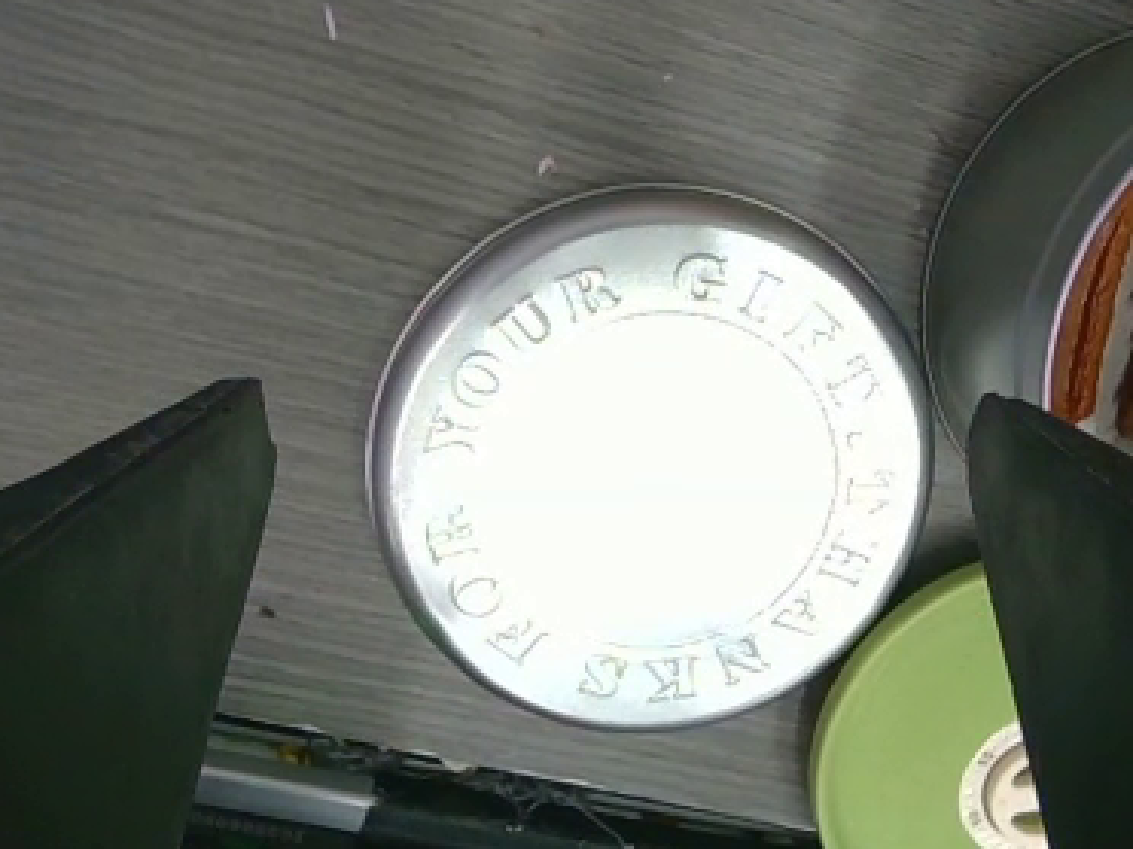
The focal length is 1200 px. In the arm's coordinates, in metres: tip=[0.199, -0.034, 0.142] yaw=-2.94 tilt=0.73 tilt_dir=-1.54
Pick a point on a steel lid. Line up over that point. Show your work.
Steel lid: pixel (650, 424)
Spot straight below the gripper: (543, 269)
Offset right in the picture ≈ 0.024 m
Offset up in the picture ≈ -0.037 m
Picture right, in the arm's axes = (cos(yaw), sin(yaw)) = (cos(-2.94), sin(-2.94)) = (-0.980, -0.200)
Picture up, in the arm's axes = (-sin(yaw), cos(yaw)) = (0.200, -0.980)
Move = offset right × picture right + offset up × picture up = 0.024 × (-0.980, -0.200) + (-0.037) × (0.200, -0.980) = (-0.031, 0.031) m
New position = tip + move = (0.199, -0.034) + (-0.031, 0.031) = (0.168, -0.003) m
Distance to move = √((-0.031)² + 0.031²) = 0.044 m
Lined up before moving (within 0.02 m)? 0.044 ≥ 0.02, so no
